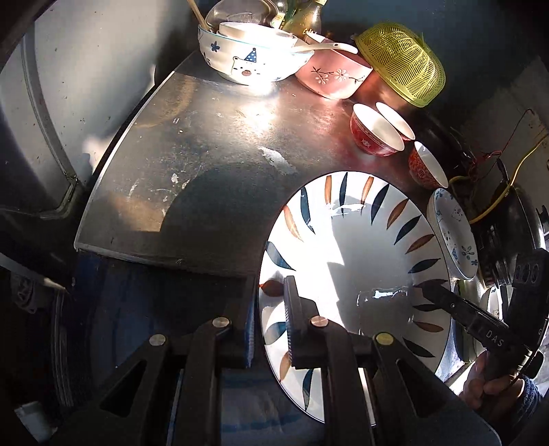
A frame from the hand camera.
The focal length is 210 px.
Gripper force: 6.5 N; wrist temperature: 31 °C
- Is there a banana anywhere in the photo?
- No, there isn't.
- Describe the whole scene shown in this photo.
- A wrist or hand-held camera looks down past dark gripper parts at a large white plate with a leaf-like pattern around its rim. Behind it is a worn, shiny metal surface with patterned bowls and a yellow-green mesh basket at the far end. A hand holding a dark handle can be seen at the right edge.
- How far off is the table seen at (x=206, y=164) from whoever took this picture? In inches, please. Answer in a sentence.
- The camera depth at the table seen at (x=206, y=164) is 7.9 inches.
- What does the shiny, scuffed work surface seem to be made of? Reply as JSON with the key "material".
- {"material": "metal"}
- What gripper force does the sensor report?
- The gripper force is reported as 6.5 N.
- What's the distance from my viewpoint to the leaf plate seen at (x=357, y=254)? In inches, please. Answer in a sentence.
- The leaf plate seen at (x=357, y=254) has a depth from the camera of 6.5 inches.
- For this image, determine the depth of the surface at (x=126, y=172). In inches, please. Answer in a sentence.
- The estimated depth of the surface at (x=126, y=172) from the camera is 6.4 inches.
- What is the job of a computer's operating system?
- It manages the computer's hardware and lets other programs run on it.
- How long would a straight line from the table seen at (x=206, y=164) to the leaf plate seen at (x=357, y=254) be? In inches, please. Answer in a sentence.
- Taking depth into account, the table seen at (x=206, y=164) and the leaf plate seen at (x=357, y=254) are 6.6 inches apart.
